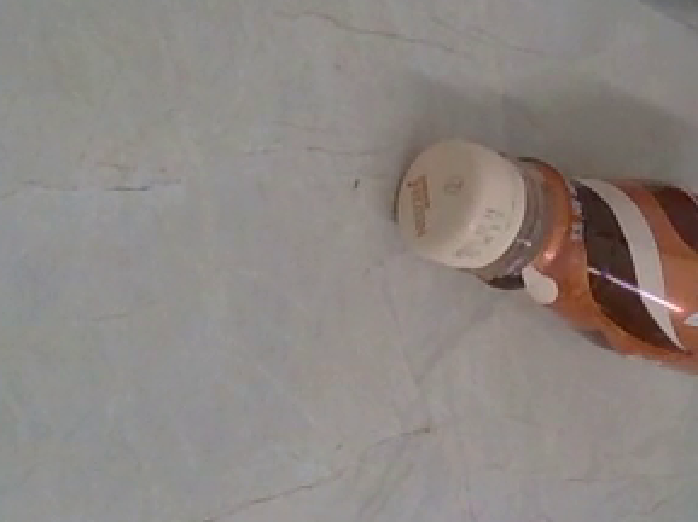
depth difference (point (462, 320) farther than point (47, 296)) - 9.5cm
point (556, 288) range from camera - 26.2cm
point (254, 109) distance from lens - 22.0cm
point (556, 206) z distance from camera - 25.1cm
camera-to-point (655, 242) distance - 26.8cm
measured distance point (462, 320) to point (655, 242) - 6.1cm
